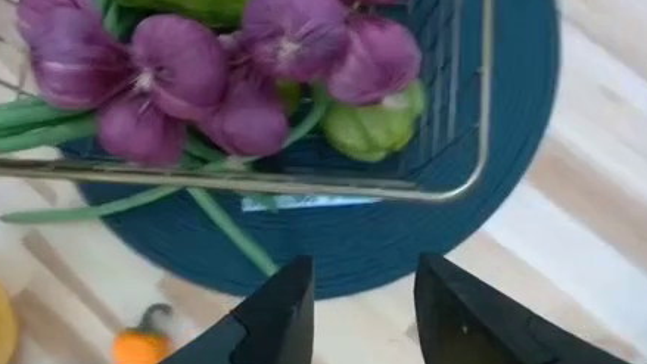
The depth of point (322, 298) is 325 millimeters.
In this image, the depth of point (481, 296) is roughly 81 millimeters.
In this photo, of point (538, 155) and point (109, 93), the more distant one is point (538, 155).
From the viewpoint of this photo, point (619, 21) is 350 millimeters away.
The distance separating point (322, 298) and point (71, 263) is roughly 184 millimeters.
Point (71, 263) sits 342 millimeters from the camera.
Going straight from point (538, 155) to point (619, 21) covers 118 millimeters.
